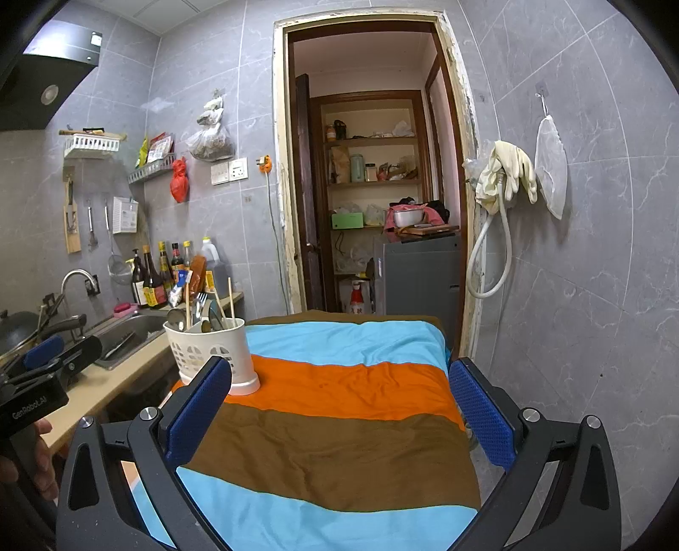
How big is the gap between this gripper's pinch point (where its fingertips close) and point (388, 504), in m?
0.227

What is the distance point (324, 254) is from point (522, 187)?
1626 millimetres

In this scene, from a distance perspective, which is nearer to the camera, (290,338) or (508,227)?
(290,338)

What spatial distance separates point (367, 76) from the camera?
1.766 m

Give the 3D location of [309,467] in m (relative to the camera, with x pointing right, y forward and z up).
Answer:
(-0.034, 0.263, -0.228)

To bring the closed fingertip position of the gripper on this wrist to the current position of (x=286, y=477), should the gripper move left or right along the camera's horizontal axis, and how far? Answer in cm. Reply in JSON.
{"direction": "left", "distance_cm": 6.1}

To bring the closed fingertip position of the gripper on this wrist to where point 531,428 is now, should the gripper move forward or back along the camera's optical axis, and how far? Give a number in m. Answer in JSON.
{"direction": "back", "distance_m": 0.074}

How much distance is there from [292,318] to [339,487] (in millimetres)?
509

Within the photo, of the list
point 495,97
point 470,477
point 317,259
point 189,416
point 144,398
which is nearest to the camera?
point 189,416

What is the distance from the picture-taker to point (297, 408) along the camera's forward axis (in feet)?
1.269

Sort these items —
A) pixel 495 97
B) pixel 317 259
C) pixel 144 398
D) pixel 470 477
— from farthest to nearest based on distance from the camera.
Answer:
pixel 317 259 → pixel 495 97 → pixel 144 398 → pixel 470 477

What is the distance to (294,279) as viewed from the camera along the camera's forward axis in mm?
1035

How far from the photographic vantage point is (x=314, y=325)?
2.111ft

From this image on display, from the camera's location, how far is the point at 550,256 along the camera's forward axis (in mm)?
555

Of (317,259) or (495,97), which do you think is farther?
(317,259)

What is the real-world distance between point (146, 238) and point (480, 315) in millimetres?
1567

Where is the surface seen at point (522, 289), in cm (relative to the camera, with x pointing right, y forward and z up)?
(64.3, 73.5, -2.1)

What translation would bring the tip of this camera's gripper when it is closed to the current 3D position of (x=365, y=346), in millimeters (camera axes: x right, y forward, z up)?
(62, 427, -102)

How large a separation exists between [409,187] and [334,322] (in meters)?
1.859

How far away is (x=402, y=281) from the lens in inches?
52.43

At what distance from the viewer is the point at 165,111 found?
0.874 m

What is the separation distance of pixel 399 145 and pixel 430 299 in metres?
1.492

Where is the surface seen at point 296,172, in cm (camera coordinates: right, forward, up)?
(-16.4, 100.1, 45.8)

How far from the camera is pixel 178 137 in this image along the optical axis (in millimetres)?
907

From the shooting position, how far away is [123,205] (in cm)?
81.7

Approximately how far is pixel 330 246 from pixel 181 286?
1424 mm

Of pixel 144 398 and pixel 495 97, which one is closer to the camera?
pixel 144 398
